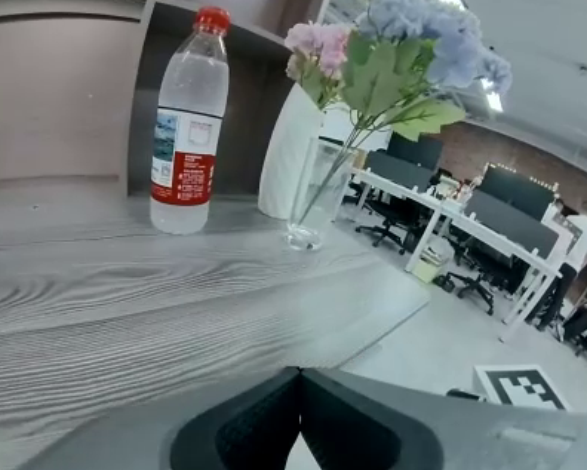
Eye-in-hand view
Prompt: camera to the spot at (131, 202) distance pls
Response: 10.7 inches.

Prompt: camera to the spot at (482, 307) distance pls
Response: 75.2 inches.

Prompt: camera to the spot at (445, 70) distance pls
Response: 5.4 inches.

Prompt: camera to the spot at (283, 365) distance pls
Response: 4.9 inches.

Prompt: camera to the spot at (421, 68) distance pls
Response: 5.6 inches.

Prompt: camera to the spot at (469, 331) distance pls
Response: 57.4 inches.

